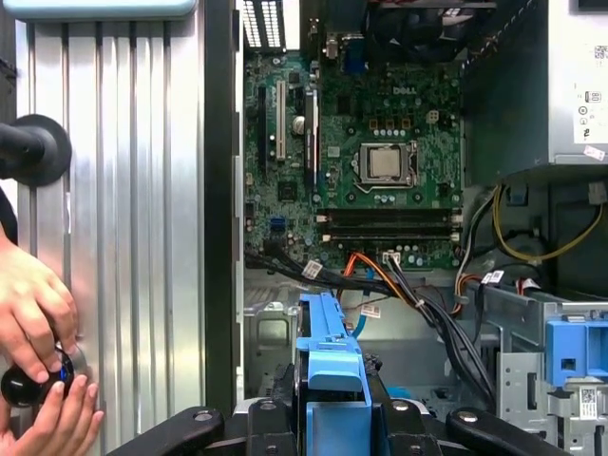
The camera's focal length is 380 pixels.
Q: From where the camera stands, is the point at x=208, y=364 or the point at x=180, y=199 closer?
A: point at x=208, y=364
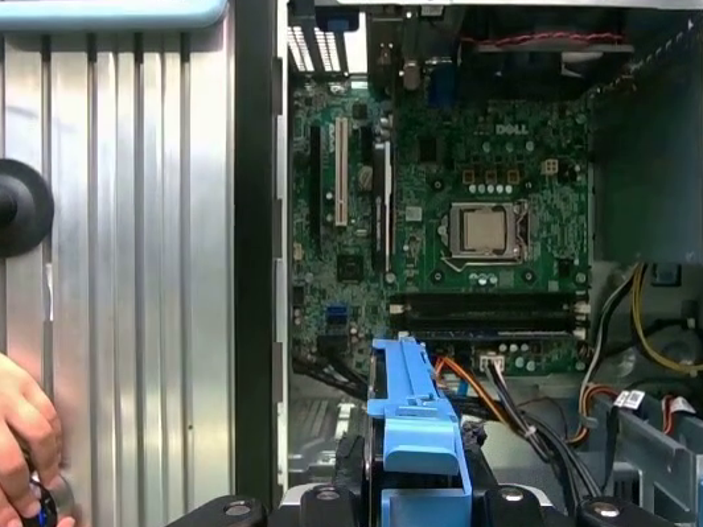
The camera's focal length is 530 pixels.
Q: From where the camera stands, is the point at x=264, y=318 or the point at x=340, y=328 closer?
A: point at x=264, y=318
